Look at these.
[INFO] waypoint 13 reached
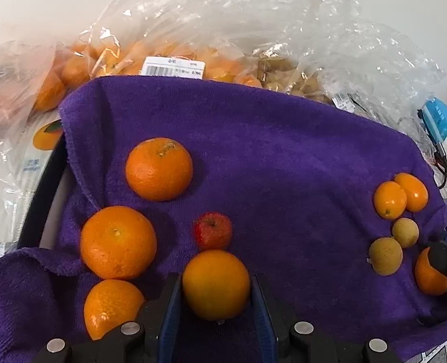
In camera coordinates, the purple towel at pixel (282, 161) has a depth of 198 millimetres.
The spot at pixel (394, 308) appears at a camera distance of 137 millimetres.
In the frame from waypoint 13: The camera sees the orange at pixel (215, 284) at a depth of 102 millimetres.
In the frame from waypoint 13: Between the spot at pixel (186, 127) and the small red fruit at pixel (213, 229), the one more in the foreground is the small red fruit at pixel (213, 229).
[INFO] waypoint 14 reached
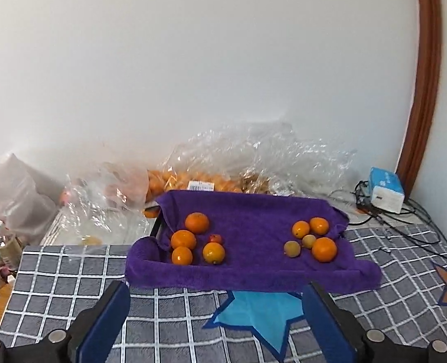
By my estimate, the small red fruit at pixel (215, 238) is 400 millimetres from the camera.
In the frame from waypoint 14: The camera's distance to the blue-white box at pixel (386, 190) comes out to 530 millimetres.
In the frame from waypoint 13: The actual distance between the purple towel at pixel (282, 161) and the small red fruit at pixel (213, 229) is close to 94 millimetres.
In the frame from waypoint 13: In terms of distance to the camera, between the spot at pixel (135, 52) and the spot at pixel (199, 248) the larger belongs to the spot at pixel (135, 52).
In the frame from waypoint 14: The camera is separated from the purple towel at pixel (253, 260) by 383 millimetres.
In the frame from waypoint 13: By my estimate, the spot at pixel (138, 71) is 206 millimetres from the camera.
